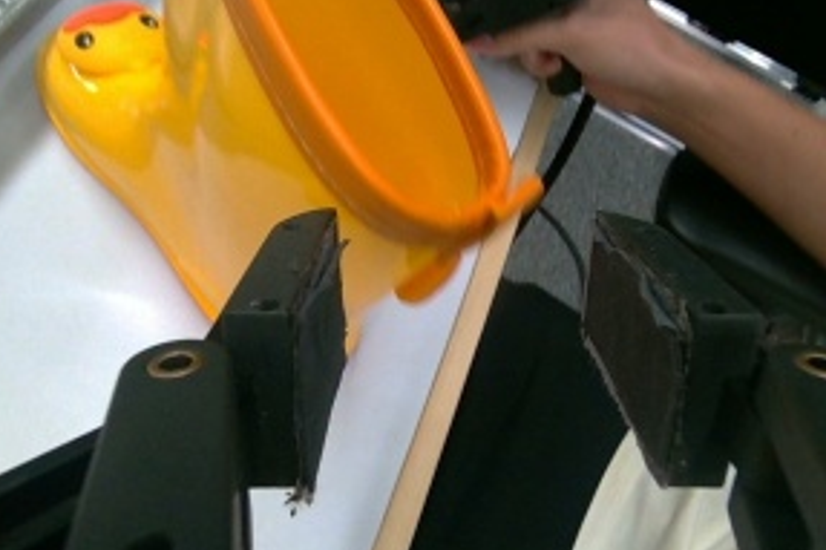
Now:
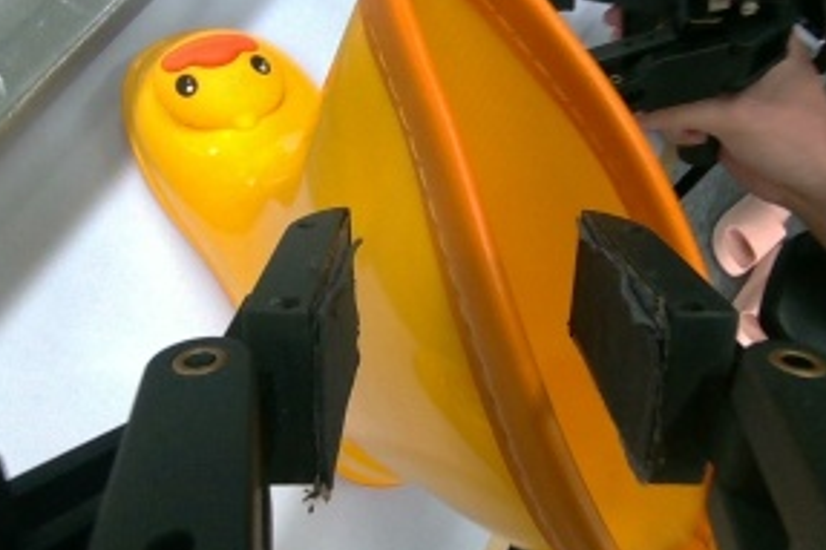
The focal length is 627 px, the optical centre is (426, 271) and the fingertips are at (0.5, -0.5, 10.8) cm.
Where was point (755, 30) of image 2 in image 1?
out of view
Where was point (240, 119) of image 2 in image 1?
[134, 63]
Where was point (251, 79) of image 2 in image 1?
[141, 31]
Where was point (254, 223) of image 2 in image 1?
[151, 156]
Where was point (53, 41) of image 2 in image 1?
out of view
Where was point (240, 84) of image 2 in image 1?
[131, 36]
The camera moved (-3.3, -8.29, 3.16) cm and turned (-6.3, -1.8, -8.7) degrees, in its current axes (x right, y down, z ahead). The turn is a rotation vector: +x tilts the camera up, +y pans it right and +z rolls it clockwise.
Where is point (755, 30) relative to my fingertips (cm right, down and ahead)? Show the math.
Same point in image 1: out of view, so can't triangulate
Depth by eye ≈ 26.4 cm
Right of the camera ≈ 14.0 cm
Down from the camera ≈ -10.3 cm
Offset = (right, down, depth) - fingertips = (14.0, -10.3, 26.4) - (0.5, -0.5, 10.8) = (13.5, -9.8, 15.6) cm
Would the fingertips close on that exact spot? no
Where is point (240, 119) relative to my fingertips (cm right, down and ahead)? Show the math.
Same point in image 1: (134, 63)
Lens distortion: small
Corrected for the turn = (134, 63) rotated by (6.3, 1.8, 8.7) degrees = (185, -56)
Parallax in y = -56 - 119 = -175 px
Pixels from centre = -56 - 271 = -327 px
Depth = (focal length · move down - pixels from centre · move ahead) / parallax = (627 · (-8.29) - (-327) · 3.16) / (-175) = (-5197.83 - (-1033.32)) / (-175) = -4164.51 / (-175) = 23.8 cm
Right of the camera = (x - centre x) · depth / focal length = (240 - 426) · 23.8 / 627 = -7.1 cm
Down from the camera = (y - centre y) · depth / focal length = (119 - 271) · 23.8 / 627 = -5.8 cm
Offset = (right, down, depth) - fingertips = (-7.1, -5.8, 23.8) - (0.5, -0.5, 10.8) = (-7.6, -5.3, 13.0) cm
Would the fingertips close on that exact spot? no
